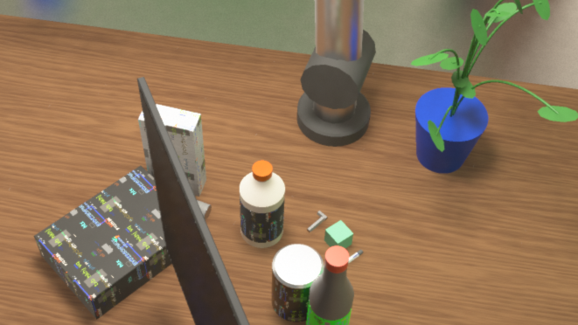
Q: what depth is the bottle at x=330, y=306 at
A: 1.04 m
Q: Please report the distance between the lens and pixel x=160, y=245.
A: 1.20 m
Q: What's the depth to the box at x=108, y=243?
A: 1.20 m
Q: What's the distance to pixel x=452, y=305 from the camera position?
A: 1.22 m
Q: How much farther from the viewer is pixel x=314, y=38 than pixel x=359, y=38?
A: 1.42 m
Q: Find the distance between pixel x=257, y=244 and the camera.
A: 1.26 m
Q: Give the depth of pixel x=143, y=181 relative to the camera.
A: 1.27 m
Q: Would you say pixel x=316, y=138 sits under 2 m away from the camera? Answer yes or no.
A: yes
